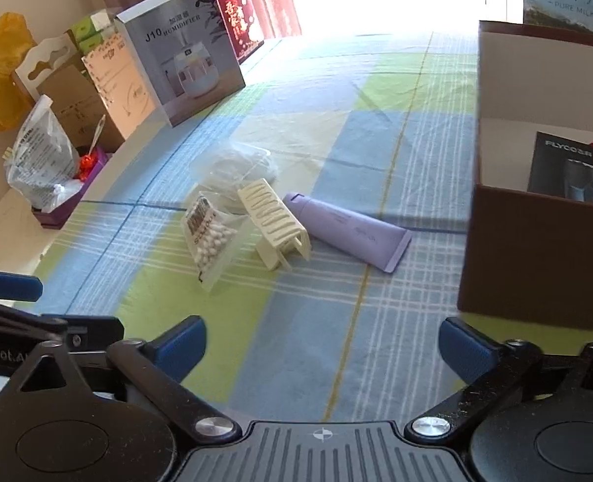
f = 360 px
> For this image, is the brown box near 585,279 less than 10 in away from the camera?
Yes.
> Estimate the true distance between the point at 44,310 and the purple tube near 352,230.
roughly 13.8 in
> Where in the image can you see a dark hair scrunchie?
I don't see a dark hair scrunchie.
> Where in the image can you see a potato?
I don't see the potato anywhere in the frame.
> Do you have the cream comb-like rack in sight?
Yes.
> camera to the point at 260,274 distance pls
I'd say 12.2 in.
> Tell which is farther away: the point at 554,257 or the black carton near 573,176.
Probably the black carton near 573,176.
> How much distance lies between the point at 277,355 and the point at 175,411, point to point?
Somewhere around 7.9 in.
